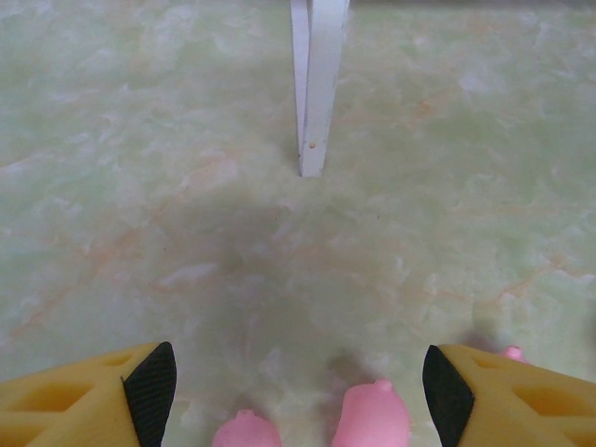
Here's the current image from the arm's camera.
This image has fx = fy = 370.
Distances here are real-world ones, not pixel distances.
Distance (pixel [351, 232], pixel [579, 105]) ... 0.183 meters.
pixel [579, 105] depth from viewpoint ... 0.245 meters.
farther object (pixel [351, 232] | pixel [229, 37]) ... Pixel [229, 37].
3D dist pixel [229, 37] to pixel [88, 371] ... 0.240 meters.
